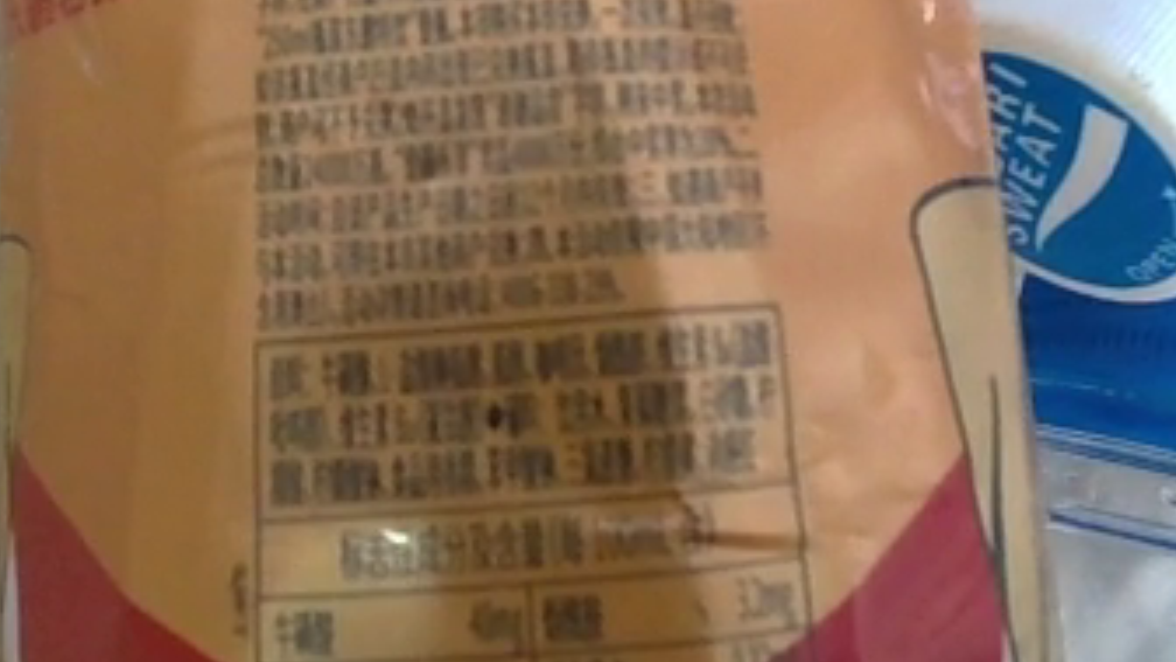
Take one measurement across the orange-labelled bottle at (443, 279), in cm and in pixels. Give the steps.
True size ≈ 4.8 cm
Edge pixels: (15, 285), (1009, 272)
Size in the image = √((1009 − 15)² + (285 − 272)²) = 994 px
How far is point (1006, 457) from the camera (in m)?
0.063
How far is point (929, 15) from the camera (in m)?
0.066
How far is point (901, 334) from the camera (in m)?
0.060
